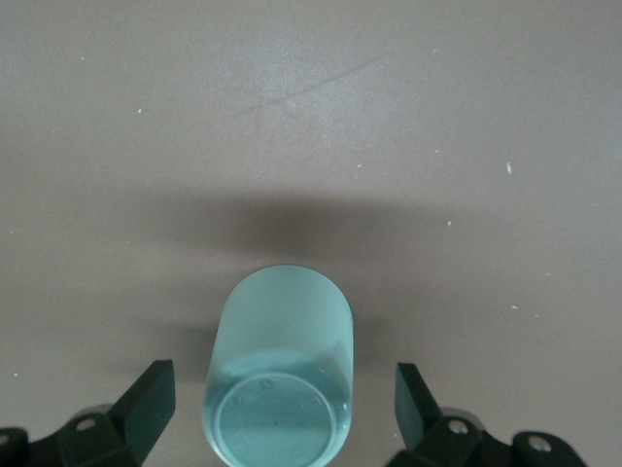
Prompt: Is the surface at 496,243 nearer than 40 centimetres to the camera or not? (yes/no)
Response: yes

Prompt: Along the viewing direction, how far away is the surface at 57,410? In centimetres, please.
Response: The surface at 57,410 sits about 22.8 centimetres away.

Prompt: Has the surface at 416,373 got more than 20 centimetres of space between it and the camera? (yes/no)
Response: no

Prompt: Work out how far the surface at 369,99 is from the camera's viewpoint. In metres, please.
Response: It's roughly 0.193 metres from the lens.

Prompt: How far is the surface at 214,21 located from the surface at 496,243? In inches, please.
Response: approx 7.4 inches

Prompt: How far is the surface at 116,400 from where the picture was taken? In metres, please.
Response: I'd say 0.227 metres.

